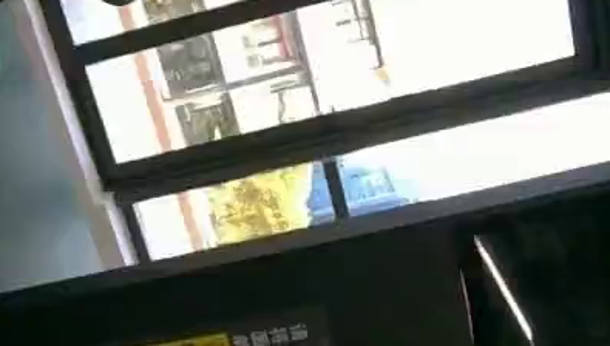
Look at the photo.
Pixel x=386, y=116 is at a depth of 2.12 metres.
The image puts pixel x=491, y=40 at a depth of 2.06 metres.
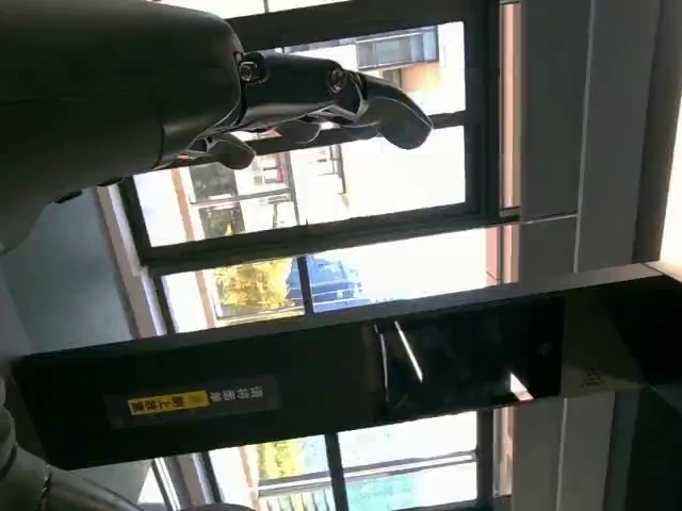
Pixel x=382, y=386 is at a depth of 0.46 metres.
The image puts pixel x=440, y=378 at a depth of 0.46 metres.
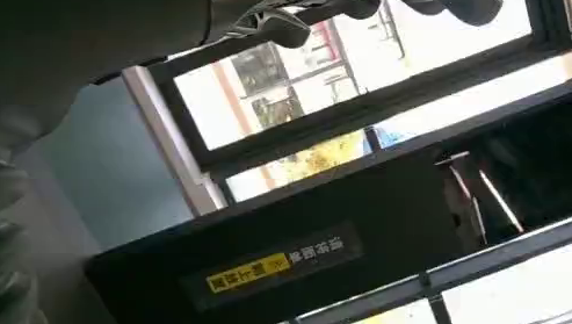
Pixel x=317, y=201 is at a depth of 0.47 metres.
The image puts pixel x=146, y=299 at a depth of 0.52 metres.
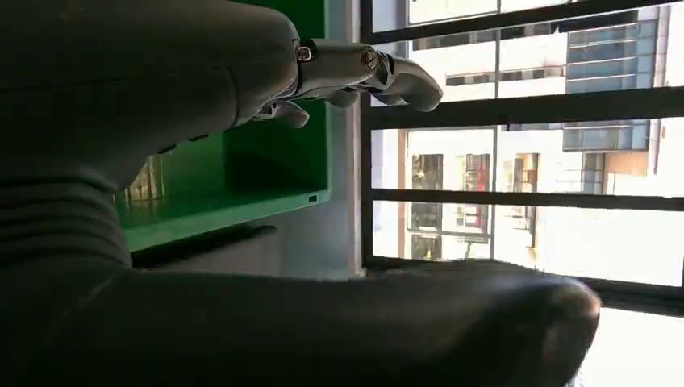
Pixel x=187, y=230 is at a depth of 0.23 metres.
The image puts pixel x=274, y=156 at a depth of 0.40 metres.
